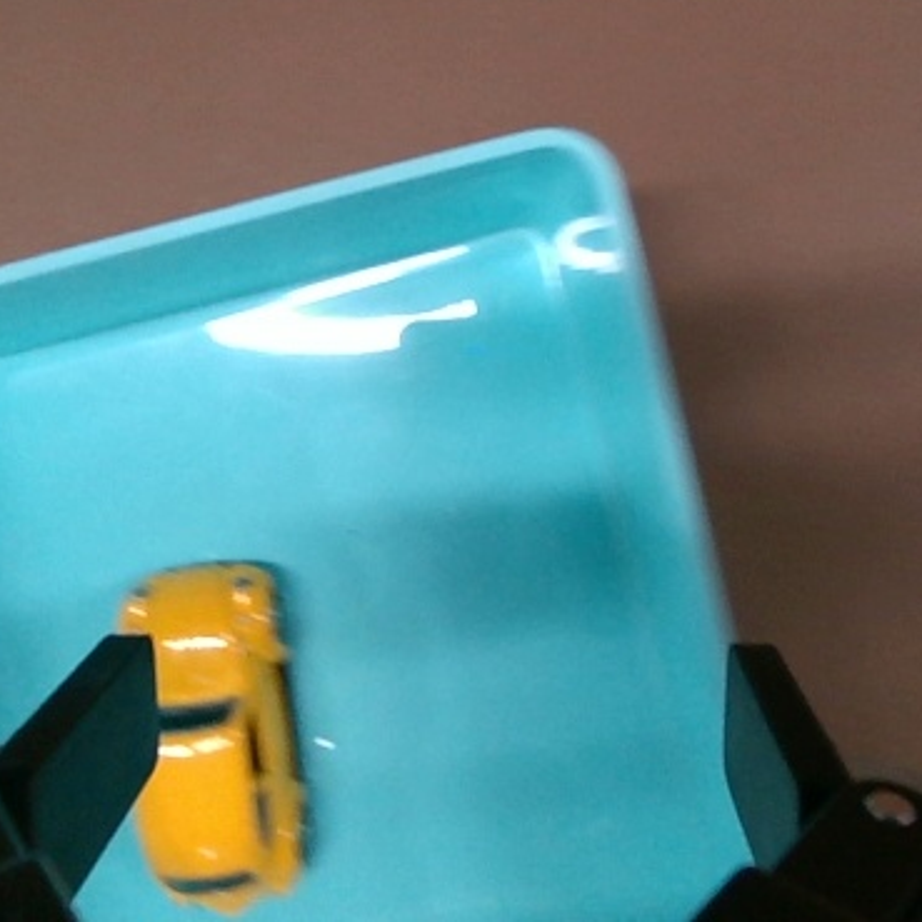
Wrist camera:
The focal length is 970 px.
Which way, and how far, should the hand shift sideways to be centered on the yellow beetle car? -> 7.0 centimetres left
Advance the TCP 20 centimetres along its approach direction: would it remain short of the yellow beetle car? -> No
